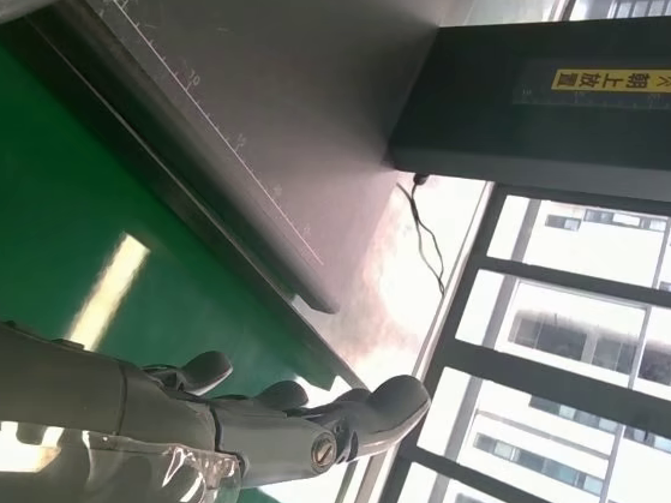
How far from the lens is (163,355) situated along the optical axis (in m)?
0.32

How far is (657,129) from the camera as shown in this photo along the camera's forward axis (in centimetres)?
27.9

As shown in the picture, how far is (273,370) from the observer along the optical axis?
0.41 meters

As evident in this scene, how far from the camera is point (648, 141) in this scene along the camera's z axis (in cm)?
28.0

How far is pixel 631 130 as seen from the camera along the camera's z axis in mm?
285
